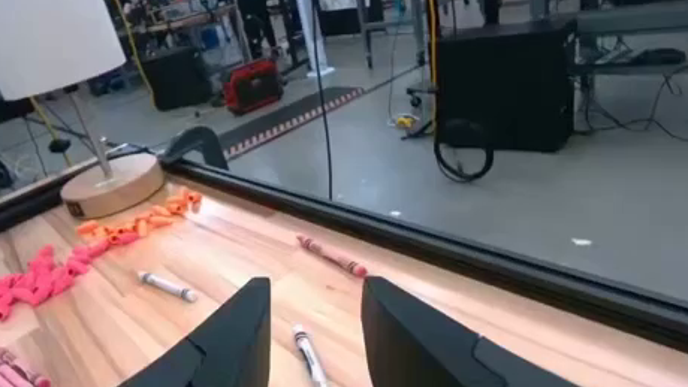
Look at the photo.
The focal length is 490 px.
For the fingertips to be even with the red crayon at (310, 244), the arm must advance 30.7 centimetres.
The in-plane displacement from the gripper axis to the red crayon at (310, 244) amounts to 2.2 centimetres to the right and 12.7 centimetres down.
